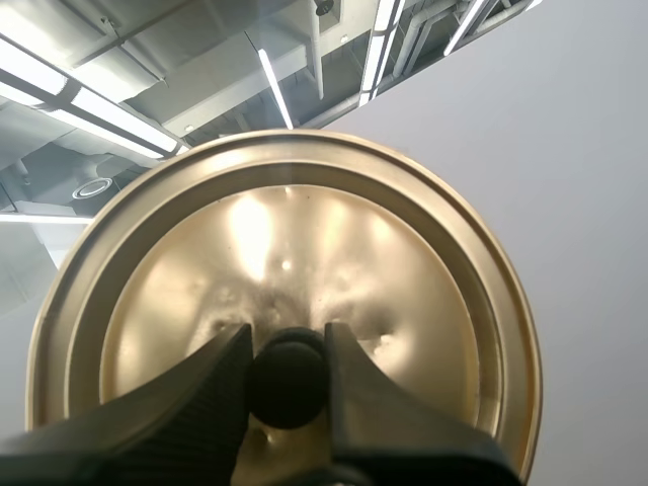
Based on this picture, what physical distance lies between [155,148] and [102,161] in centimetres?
73.5

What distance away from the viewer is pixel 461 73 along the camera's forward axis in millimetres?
394

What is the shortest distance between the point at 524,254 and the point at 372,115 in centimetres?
20.7

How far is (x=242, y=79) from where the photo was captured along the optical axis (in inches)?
137.16

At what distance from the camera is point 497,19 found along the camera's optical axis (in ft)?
10.336

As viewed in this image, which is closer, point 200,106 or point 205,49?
point 205,49

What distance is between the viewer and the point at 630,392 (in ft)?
1.312

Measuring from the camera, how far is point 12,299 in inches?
100.38

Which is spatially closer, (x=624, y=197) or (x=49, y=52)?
(x=624, y=197)

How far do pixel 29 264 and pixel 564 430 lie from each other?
3264 mm

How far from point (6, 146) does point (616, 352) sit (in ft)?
11.738

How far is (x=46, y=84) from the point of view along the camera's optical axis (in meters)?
1.607

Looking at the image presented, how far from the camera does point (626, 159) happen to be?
15.39 inches

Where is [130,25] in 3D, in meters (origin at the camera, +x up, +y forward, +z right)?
(1.399, 2.518, -1.299)

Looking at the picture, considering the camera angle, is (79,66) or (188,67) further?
(188,67)

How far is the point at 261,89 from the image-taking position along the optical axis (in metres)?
3.707

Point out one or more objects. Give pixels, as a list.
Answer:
- gold lid (405, 285)

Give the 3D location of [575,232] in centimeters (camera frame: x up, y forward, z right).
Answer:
(1.0, 39.2, 24.5)
